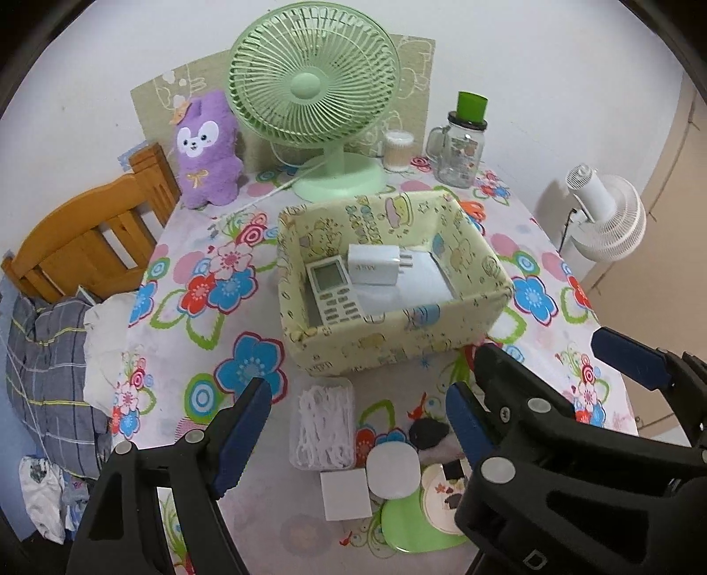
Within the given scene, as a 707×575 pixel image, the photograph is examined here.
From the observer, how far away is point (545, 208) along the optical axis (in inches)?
27.92

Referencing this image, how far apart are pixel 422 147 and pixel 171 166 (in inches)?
22.16

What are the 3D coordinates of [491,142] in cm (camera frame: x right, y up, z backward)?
(32.9, 40.9, -51.3)

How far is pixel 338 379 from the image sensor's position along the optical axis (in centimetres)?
26.0

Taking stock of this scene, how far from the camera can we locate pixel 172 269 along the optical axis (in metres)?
0.36

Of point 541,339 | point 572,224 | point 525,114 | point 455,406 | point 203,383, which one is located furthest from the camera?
point 572,224

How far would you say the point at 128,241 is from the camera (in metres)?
0.51

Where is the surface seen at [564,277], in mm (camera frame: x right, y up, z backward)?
(338, 52, -345)

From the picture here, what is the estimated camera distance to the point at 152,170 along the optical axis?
38.6 centimetres

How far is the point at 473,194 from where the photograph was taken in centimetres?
45.2

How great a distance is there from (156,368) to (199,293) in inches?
4.70

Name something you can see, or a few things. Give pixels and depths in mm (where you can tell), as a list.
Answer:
- white fan (606,216)
- yellow patterned storage box (398,343): 221 mm
- green desk fan (313,89): 227 mm
- white charger plug (375,266): 290 mm
- glass mug jar (462,149)
- round white case (393,470): 204 mm

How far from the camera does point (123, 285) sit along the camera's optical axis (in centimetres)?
61.6

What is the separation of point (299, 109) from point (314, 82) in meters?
0.04

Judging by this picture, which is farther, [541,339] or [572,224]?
[572,224]

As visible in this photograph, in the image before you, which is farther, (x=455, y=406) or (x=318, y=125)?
(x=318, y=125)

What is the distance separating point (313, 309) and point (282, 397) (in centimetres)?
10.0

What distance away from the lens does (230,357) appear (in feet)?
0.92
